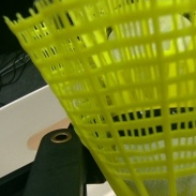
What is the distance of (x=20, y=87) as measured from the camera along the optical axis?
60.23 inches

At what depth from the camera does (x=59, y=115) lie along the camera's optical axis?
0.209 m

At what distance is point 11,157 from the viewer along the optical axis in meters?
0.208

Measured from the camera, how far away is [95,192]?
26.3cm

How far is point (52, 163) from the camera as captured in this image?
0.229ft

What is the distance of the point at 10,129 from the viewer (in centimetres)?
19.7

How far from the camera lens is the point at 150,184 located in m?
0.066

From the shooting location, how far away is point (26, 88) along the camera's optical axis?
1515mm

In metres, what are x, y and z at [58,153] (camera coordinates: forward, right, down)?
(0.074, -0.012, 0.017)

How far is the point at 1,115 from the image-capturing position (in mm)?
189

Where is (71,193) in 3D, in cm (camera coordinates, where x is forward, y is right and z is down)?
(5.8, -0.6, 2.4)
